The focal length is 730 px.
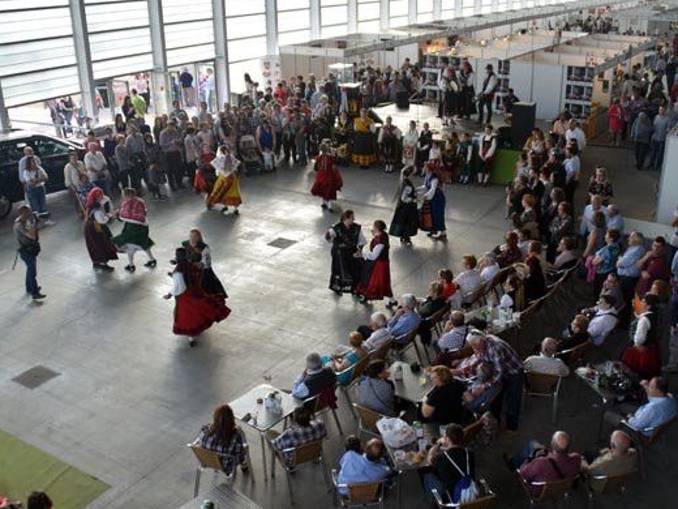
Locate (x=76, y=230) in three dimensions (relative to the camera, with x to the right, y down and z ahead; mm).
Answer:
(-5128, -471, 14359)

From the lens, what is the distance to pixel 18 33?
1922 centimetres

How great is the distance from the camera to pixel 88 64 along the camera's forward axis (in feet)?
69.7

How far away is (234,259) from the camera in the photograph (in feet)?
42.1

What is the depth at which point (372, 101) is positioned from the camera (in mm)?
24577

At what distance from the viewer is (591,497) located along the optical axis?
6.85 meters

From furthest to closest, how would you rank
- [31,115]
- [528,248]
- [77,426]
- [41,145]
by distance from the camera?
[31,115]
[41,145]
[528,248]
[77,426]

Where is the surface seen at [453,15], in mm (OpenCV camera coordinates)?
(6851, -14355, 43378)

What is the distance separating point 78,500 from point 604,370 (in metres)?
5.54

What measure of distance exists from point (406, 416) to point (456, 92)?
635 inches

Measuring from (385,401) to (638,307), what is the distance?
140 inches

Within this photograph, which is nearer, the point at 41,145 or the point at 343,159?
the point at 41,145

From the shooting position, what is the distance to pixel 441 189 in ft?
43.1

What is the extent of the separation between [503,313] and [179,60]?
1875 cm

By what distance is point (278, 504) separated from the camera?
707 centimetres

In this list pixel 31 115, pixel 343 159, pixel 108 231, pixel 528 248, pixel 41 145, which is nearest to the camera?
pixel 528 248

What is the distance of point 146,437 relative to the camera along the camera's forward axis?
8072mm

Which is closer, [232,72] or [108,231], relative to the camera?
[108,231]

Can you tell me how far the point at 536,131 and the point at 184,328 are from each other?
29.7ft

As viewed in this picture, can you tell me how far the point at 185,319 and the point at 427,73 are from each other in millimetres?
17829

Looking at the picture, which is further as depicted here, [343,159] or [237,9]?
[237,9]

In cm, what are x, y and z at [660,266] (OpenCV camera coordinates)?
(419, 16, 935)

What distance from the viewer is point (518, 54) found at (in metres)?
25.6
